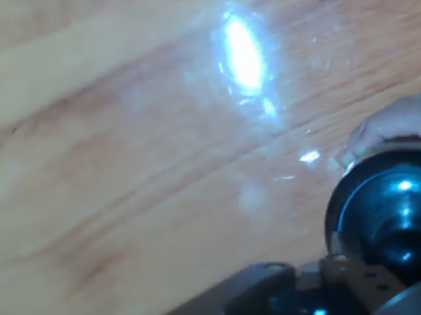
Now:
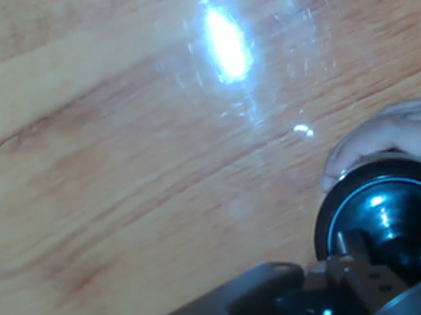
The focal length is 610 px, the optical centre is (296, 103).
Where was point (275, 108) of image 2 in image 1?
[296, 97]
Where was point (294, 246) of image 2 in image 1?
[309, 239]
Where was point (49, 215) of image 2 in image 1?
[64, 199]
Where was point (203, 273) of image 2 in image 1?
[218, 264]
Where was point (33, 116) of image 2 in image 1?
[52, 98]
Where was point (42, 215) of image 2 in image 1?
[57, 199]
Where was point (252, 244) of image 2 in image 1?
[269, 234]
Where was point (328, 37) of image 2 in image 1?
[352, 27]
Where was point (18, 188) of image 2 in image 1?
[33, 170]
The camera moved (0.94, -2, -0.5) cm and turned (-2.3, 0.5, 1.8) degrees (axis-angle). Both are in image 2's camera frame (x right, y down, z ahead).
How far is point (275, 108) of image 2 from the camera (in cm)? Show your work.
Match in image 1: (296, 97)
Lens distortion: small
Corrected for the turn = (296, 97) rotated by (2.3, -0.5, -1.8) degrees = (290, 73)
Parallax in y = 73 − 108 = -35 px
Pixels from centre = 73 − 103 = -30 px
Depth = (focal length × move down − pixels from centre × move ahead) / parallax = (610 × (-2) − (-30) × (-0.5)) / (-35) = (-1220 − 15) / (-35) = -1235 / (-35) = 35.3 cm
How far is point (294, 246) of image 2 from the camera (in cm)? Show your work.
Match in image 1: (309, 239)
Lens distortion: small
Corrected for the turn = (309, 239) rotated by (2.3, -0.5, -1.8) degrees = (307, 213)
Parallax in y = 213 − 246 = -33 px
Pixels from centre = 213 − 103 = 110 px
Depth = (focal length × move down − pixels from centre × move ahead) / parallax = (610 × (-2) − 110 × (-0.5)) / (-33) = (-1220 − (-55)) / (-33) = -1165 / (-33) = 35.3 cm
